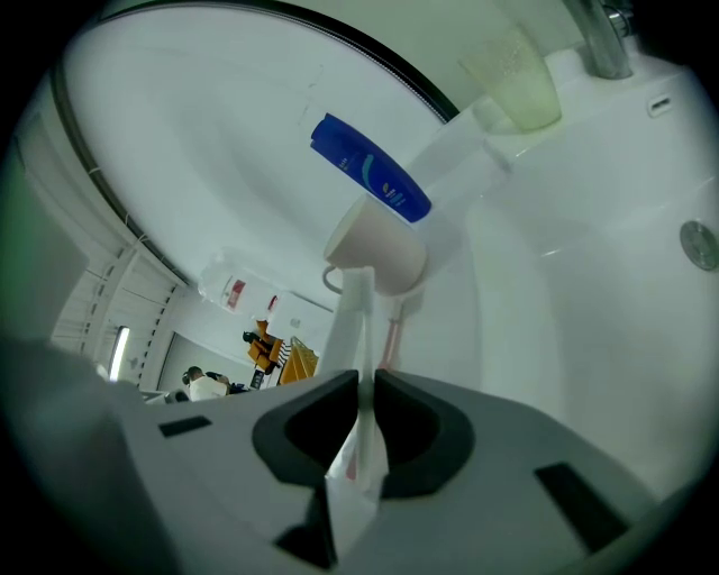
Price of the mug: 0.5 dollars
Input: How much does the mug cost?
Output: 0.5 dollars
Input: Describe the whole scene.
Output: A gripper reaches toward a white washbasin with a mug, a blue bottle and a translucent cup on its ledge. A round mirror with a dark rim stands behind them. A room with a bright light and a person can be seen on the left.
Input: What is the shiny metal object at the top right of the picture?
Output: It is a faucet.
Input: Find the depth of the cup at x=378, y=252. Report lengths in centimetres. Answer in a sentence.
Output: Looking through the camera, the cup at x=378, y=252 is about 15.3cm away.
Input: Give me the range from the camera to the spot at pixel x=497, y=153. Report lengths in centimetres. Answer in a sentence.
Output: The scene depth at the spot at pixel x=497, y=153 is 13.8cm.
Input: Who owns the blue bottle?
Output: Can't tell from the photo.
